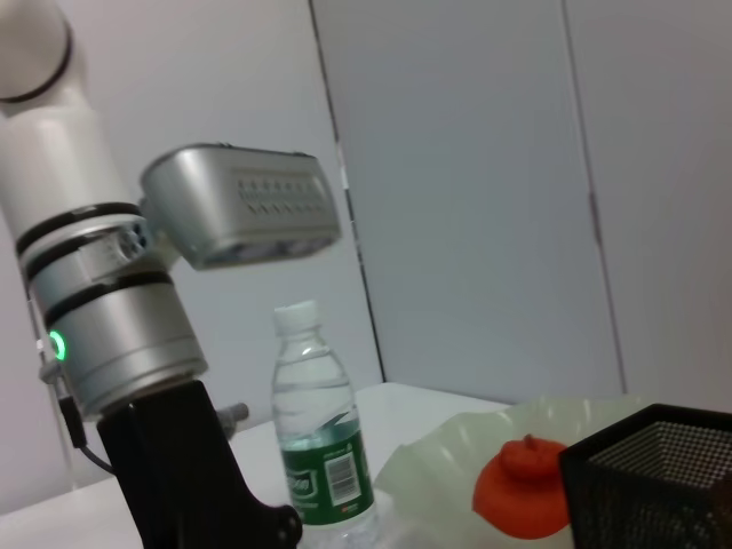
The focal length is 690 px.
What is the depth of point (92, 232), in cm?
31.2
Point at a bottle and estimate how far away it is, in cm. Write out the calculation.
Pixel: (313, 403)
Endpoints: (278, 437), (358, 421)
Size in the image = √((358 - 278)² + (437 - 421)²) = 82 px
True size ≈ 5.7 cm
Depth = focal length · true size / size in the image = 690 · 5.7 / 82 = 48.0 cm
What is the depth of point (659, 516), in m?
0.267
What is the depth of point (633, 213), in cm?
57.2
